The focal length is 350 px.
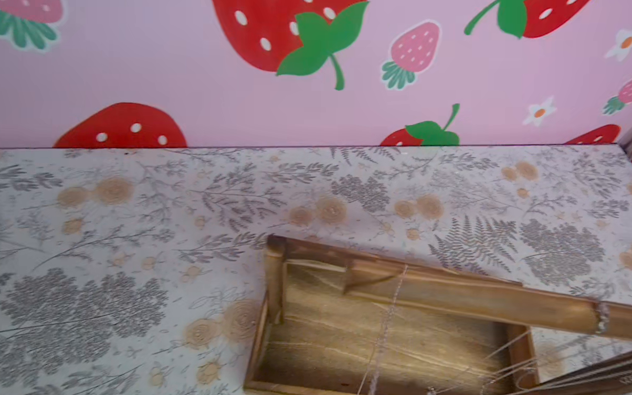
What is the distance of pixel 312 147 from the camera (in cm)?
54.7

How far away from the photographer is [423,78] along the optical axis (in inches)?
19.65

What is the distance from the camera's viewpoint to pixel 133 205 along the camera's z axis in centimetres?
47.0

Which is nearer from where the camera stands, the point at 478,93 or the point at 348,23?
the point at 348,23

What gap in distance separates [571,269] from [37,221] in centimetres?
68.0

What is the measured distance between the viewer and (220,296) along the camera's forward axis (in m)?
0.408

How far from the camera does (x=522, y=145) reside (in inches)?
23.49

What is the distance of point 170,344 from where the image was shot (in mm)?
378

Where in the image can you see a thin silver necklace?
(388,325)

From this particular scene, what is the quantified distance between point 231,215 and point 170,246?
0.075 metres

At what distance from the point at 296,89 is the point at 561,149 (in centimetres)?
50.4

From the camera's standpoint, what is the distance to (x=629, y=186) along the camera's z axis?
0.565 metres

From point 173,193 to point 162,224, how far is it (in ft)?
0.141

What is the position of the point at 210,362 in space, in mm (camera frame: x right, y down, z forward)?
(-103, 156, 369)

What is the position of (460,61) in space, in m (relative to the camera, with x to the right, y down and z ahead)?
(0.207, -0.182, 0.484)

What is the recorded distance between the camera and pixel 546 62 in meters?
0.497

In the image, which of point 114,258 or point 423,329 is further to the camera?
point 114,258

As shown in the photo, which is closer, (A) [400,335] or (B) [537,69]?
(A) [400,335]
